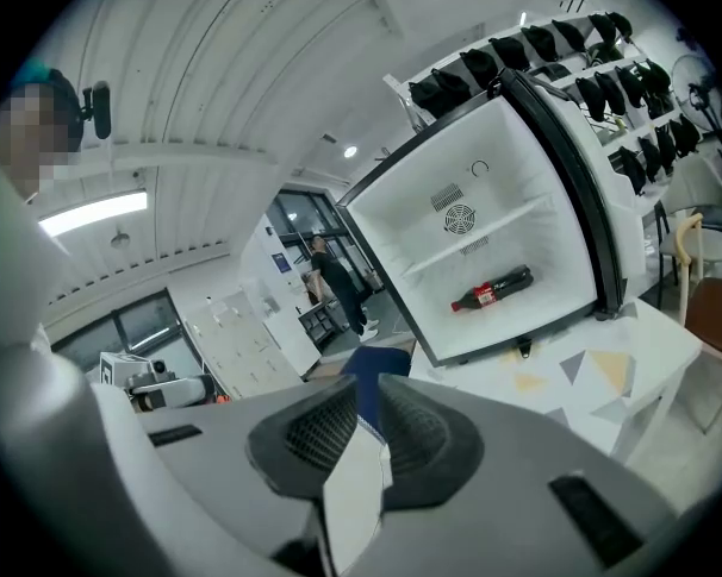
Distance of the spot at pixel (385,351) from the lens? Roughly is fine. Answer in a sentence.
The distance between the camera and the spot at pixel (385,351) comes out to 81 centimeters.
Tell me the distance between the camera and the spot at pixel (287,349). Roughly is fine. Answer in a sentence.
The spot at pixel (287,349) lies at roughly 272 centimeters from the camera.
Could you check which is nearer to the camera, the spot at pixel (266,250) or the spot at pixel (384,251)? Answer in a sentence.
For the spot at pixel (266,250) versus the spot at pixel (384,251), closer to the camera is the spot at pixel (384,251).
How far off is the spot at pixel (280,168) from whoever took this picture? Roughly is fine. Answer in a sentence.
The spot at pixel (280,168) lies at roughly 176 centimeters from the camera.
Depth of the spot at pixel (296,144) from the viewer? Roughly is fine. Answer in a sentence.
Relative to the camera, the spot at pixel (296,144) sits at a depth of 156 centimeters.
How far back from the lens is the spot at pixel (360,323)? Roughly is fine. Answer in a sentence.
By my estimate, the spot at pixel (360,323) is 277 centimeters from the camera.
